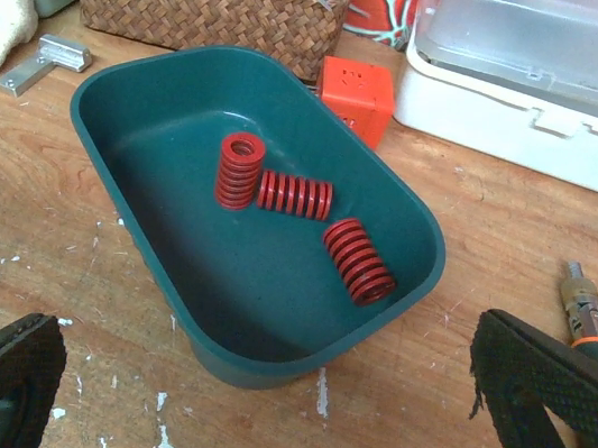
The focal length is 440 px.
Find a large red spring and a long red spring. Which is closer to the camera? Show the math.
Large red spring: at (368, 280), depth ≈ 27.1 cm
Long red spring: at (242, 151), depth ≈ 30.5 cm
Compare the depths: 27.1 < 30.5
Closer to the camera: large red spring
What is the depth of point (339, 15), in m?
0.385
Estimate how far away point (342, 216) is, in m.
0.324
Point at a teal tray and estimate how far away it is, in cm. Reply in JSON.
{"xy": [248, 279], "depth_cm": 28.6}
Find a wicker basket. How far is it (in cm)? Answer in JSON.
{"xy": [168, 5], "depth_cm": 40.5}
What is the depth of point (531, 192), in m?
0.391
